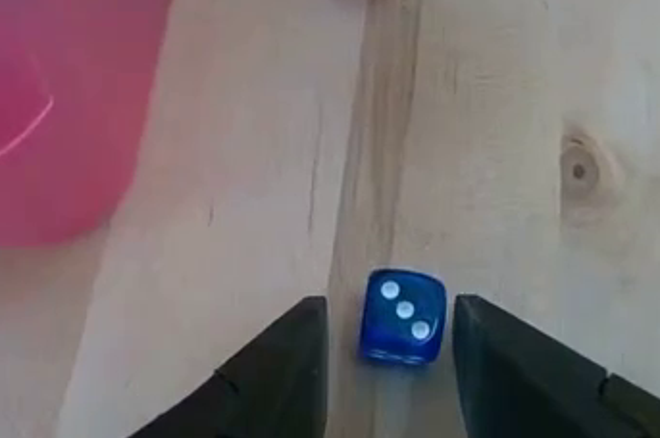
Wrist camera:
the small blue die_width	0.013 m
